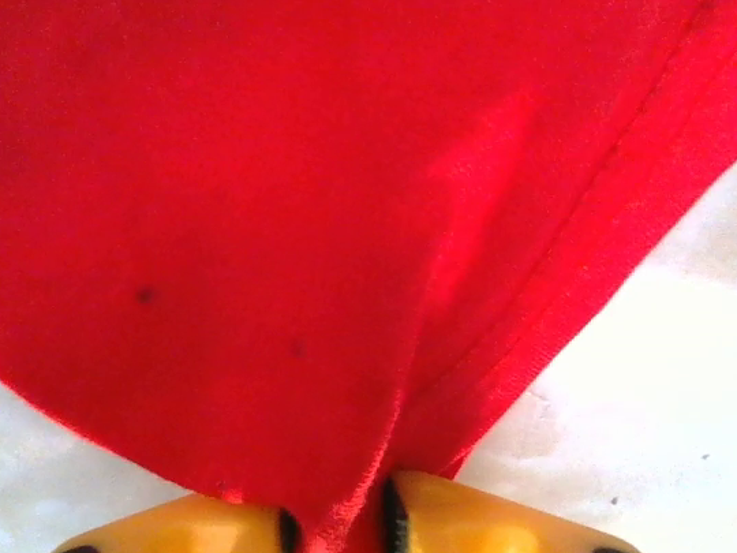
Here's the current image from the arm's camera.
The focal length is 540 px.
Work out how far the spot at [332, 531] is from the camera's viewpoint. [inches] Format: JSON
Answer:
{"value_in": 3.0}
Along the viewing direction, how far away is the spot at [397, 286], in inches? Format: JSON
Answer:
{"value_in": 3.1}
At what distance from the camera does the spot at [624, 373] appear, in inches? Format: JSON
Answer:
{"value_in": 3.4}
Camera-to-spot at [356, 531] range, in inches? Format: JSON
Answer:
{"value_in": 3.2}
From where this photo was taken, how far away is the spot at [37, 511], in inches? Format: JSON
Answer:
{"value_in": 3.6}
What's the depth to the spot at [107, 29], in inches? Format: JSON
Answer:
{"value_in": 2.8}
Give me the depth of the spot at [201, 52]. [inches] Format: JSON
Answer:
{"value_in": 2.8}
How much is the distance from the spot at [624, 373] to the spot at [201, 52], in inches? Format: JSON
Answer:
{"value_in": 3.1}
